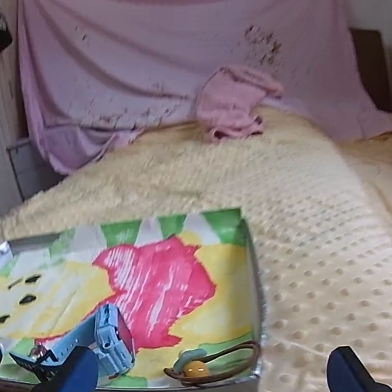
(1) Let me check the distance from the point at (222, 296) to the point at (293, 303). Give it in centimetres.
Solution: Close to 6.7 centimetres.
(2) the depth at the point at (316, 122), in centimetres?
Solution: 122.2 centimetres or so.
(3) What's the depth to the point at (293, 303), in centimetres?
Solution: 25.7 centimetres or so.
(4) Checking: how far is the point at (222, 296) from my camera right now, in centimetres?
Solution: I'd say 28.8 centimetres.
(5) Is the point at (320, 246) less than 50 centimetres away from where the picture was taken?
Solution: yes
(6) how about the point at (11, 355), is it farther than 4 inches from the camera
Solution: yes
